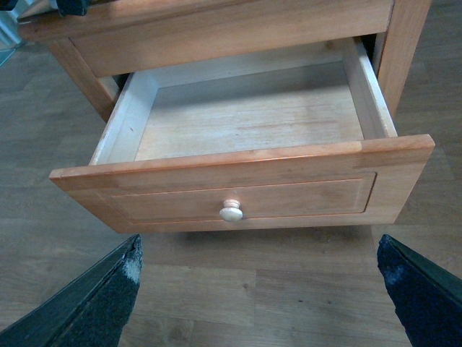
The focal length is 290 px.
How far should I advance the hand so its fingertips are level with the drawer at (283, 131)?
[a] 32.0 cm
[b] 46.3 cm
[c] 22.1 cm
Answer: a
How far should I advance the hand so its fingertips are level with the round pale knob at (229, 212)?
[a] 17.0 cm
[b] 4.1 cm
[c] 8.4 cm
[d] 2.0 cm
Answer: a
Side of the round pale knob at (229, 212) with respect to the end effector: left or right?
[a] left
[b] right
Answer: a
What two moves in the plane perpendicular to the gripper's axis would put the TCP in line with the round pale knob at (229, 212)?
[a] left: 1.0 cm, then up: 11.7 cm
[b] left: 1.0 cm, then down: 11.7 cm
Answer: b
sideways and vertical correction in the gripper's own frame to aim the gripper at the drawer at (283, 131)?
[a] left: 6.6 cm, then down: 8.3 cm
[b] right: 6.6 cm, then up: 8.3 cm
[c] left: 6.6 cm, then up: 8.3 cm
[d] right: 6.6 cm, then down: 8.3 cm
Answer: d
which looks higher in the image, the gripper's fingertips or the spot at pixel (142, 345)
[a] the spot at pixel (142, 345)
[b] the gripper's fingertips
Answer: b
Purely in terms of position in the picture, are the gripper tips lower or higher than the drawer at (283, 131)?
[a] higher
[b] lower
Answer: b
